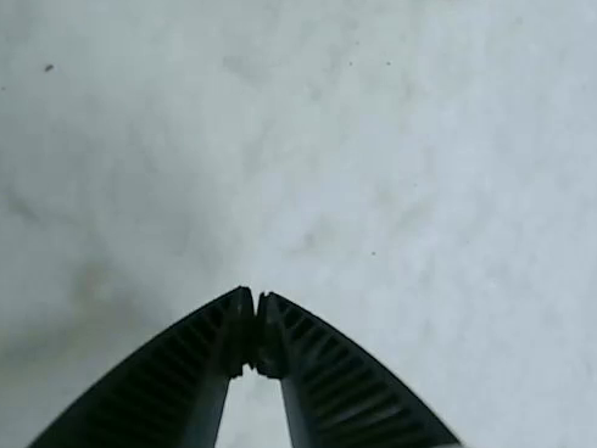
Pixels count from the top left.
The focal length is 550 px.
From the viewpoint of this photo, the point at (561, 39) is 24 cm away.
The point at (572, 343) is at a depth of 24 cm.
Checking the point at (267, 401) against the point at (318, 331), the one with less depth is the point at (318, 331).
